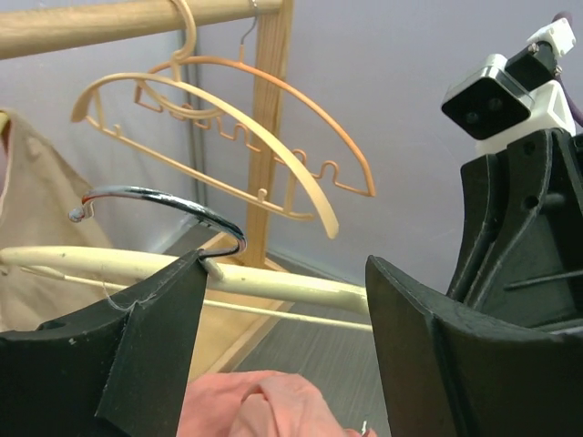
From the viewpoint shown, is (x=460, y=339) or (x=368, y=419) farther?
(x=368, y=419)

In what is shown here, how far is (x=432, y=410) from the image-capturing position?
8.2 cm

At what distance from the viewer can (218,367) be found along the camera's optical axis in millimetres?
600

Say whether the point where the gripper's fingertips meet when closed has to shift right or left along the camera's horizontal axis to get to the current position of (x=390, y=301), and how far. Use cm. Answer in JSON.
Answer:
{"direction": "right", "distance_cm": 3.4}

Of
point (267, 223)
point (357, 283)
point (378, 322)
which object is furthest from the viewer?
point (357, 283)

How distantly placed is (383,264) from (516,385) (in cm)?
7.7

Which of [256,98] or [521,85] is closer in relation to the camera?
[521,85]

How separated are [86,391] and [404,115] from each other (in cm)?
64.8

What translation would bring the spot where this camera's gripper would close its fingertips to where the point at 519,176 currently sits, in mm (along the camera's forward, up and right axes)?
(39, 40, 124)

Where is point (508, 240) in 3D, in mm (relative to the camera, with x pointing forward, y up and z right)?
(178, -10, 109)

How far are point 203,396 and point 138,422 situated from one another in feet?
1.755

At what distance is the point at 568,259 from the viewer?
7.01 inches

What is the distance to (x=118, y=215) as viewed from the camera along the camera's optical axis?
72.9cm

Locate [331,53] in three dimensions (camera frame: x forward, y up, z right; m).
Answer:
(0.620, 0.291, 0.069)

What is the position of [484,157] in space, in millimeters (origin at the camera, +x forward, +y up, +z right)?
(213, 37, 115)

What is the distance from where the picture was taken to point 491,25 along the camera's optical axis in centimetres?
50.3

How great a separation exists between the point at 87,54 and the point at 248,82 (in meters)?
0.288

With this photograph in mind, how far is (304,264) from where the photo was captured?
90.7cm

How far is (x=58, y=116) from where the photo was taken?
1.777 ft

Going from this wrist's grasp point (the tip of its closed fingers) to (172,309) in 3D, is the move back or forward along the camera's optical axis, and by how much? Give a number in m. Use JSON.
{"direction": "back", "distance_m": 0.044}

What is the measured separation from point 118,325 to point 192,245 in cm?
85.4

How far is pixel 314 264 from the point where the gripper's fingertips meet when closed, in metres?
0.786

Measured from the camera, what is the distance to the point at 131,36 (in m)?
0.318

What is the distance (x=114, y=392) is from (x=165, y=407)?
0.035 meters

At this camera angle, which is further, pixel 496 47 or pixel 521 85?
pixel 496 47

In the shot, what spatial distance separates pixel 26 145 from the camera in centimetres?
38.3

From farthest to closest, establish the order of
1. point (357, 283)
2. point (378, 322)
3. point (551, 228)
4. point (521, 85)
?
point (357, 283) → point (521, 85) → point (551, 228) → point (378, 322)
